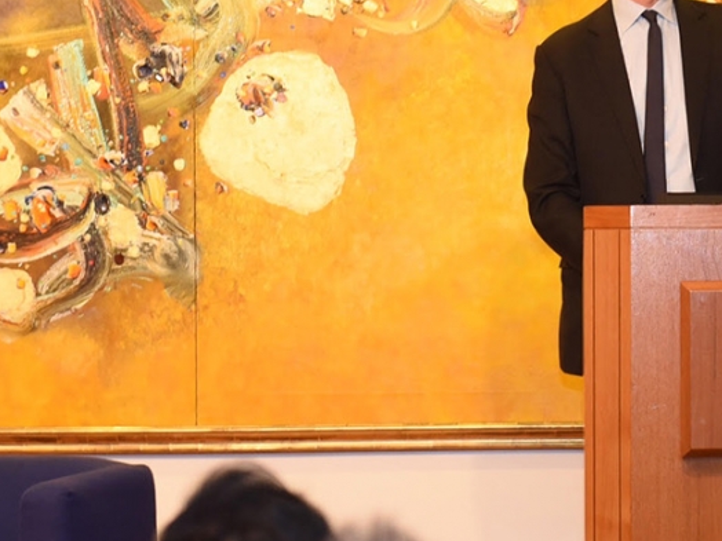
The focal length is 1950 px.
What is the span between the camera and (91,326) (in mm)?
6510

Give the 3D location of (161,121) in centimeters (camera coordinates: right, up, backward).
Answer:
(-66, 49, -652)

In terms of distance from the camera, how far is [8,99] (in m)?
6.54

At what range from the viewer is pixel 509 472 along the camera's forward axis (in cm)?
648

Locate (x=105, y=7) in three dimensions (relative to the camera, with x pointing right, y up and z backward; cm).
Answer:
(-84, 86, -654)

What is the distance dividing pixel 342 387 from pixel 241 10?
4.23ft

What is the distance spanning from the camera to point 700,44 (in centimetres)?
504

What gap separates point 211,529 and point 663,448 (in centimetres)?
196

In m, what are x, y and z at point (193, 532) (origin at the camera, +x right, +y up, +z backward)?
(-0.19, -0.29, -2.18)

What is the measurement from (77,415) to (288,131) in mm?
1174

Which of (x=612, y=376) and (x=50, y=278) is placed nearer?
(x=612, y=376)

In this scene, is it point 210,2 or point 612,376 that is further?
point 210,2

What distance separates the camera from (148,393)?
6.51m

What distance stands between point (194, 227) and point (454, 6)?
1.13 m

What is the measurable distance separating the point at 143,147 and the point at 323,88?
0.62 m

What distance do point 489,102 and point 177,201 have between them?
1.09 meters

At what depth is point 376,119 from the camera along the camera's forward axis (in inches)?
256

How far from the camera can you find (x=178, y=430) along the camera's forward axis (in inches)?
256

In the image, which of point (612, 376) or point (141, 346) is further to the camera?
point (141, 346)

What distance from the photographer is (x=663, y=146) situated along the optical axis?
4.93 m

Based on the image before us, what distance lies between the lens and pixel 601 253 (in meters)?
4.06
